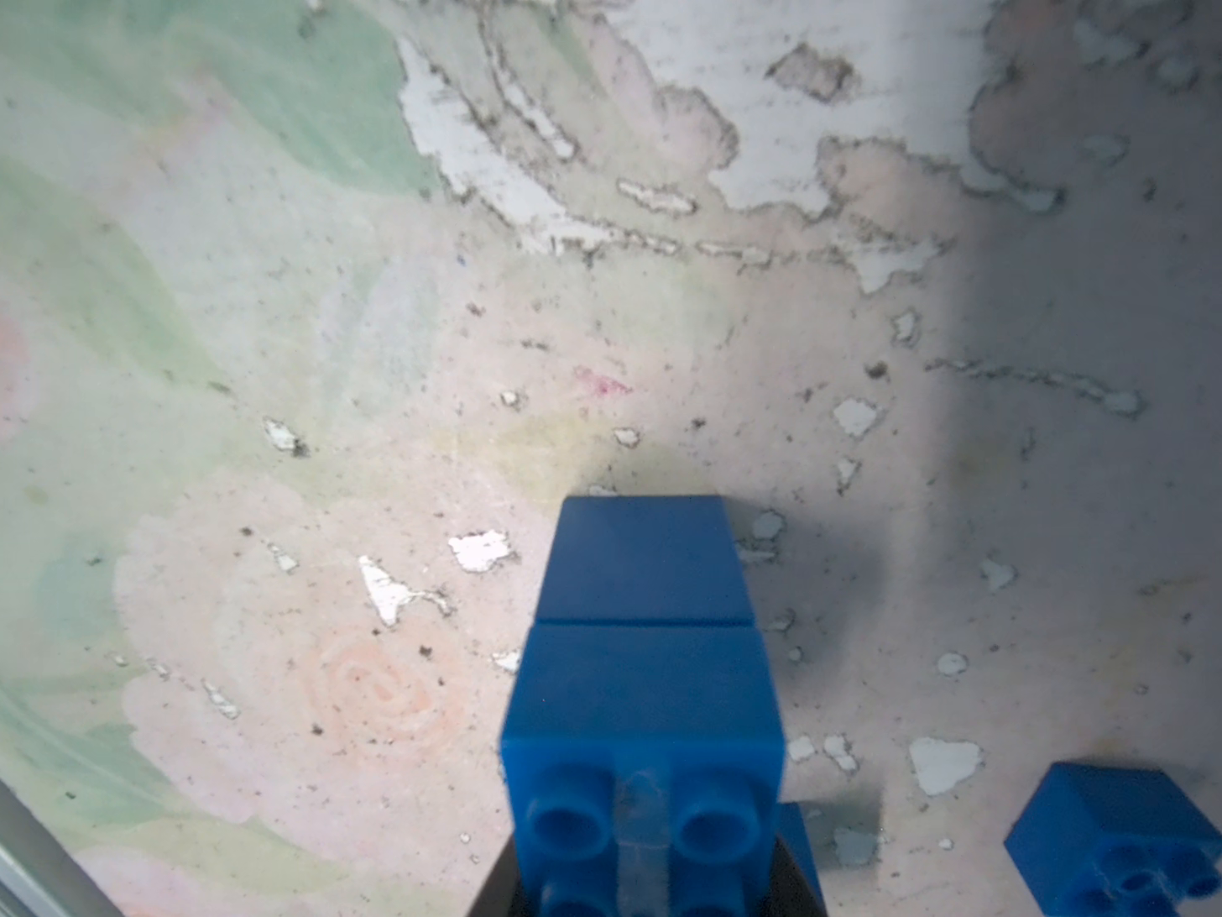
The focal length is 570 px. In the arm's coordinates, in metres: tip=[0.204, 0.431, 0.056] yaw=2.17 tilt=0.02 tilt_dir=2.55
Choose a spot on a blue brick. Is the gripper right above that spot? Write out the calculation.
Blue brick: pixel (1116, 848)
Going straight down, the gripper lands at: (632, 842)
Offset right in the picture ≈ 0.111 m
Offset up in the picture ≈ -0.032 m
Picture right, in the arm's axes = (cos(yaw), sin(yaw)) = (cos(2.17), sin(2.17)) = (-0.564, 0.826)
Picture up, in the arm's axes = (-sin(yaw), cos(yaw)) = (-0.826, -0.564)
Move = offset right × picture right + offset up × picture up = 0.111 × (-0.564, 0.826) + (-0.032) × (-0.826, -0.564) = (-0.036, 0.110) m
New position = tip + move = (0.204, 0.431) + (-0.036, 0.110) = (0.168, 0.541) m
Distance to move = √((-0.036)² + 0.110²) = 0.116 m
Lined up (within 0.02 m)? 0.116 ≥ 0.02, so no
